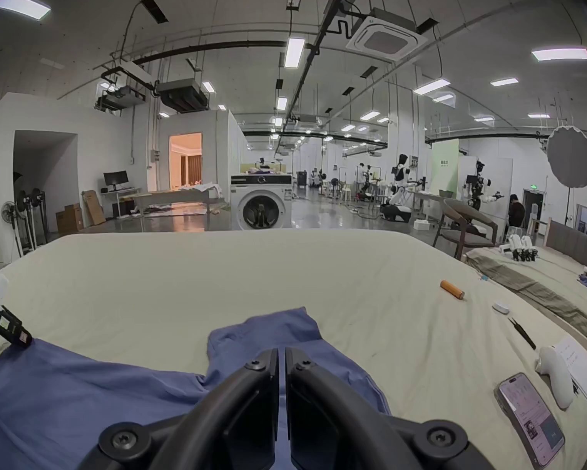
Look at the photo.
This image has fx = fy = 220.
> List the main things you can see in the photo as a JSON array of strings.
["blue cloth", "cream-covered table", "phone", "orange cylinder", "white game controller", "washing machine", "chair", "bed", "computer monitor", "ceiling lights", "black gripper"]
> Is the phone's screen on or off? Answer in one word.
On
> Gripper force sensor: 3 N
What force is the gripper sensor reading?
The gripper force sensor reads 3 N.
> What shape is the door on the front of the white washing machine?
Round, like a circle
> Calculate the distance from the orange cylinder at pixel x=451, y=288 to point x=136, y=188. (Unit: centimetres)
714cm.
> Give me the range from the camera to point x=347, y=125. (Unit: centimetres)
786cm.
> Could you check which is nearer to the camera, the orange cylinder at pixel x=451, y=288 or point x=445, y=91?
The orange cylinder at pixel x=451, y=288.
